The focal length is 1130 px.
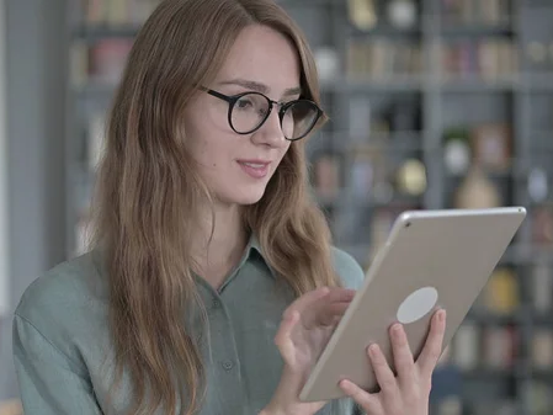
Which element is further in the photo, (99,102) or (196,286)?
(99,102)

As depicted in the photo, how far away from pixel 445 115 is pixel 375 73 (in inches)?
22.2

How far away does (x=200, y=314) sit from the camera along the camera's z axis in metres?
1.69

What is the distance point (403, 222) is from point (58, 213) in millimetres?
5577

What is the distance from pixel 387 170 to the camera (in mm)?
6861

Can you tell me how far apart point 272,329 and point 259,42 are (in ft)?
1.44

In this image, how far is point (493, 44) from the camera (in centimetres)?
664

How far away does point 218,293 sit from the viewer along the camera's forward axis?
1729 millimetres

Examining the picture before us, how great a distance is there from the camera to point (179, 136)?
1.67 m

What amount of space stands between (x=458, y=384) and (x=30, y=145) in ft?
9.37

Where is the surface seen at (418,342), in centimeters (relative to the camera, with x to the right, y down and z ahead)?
(19, 18, 150)

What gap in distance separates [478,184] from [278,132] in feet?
17.1

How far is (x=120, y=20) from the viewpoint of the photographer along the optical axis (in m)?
6.56

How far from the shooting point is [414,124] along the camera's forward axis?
265 inches

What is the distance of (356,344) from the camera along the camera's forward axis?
4.63 feet

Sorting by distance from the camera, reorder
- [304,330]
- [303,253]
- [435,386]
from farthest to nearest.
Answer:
[435,386]
[303,253]
[304,330]

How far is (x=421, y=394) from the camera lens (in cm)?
148

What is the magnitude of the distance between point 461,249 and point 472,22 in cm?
543

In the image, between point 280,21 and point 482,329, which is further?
point 482,329

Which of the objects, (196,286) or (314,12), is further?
(314,12)

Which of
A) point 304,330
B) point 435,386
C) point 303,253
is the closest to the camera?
point 304,330

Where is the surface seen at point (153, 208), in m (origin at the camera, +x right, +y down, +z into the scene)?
(-0.18, 0.00, 1.69)

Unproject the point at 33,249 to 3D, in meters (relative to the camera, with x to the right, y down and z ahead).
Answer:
(-1.43, 0.25, 6.64)
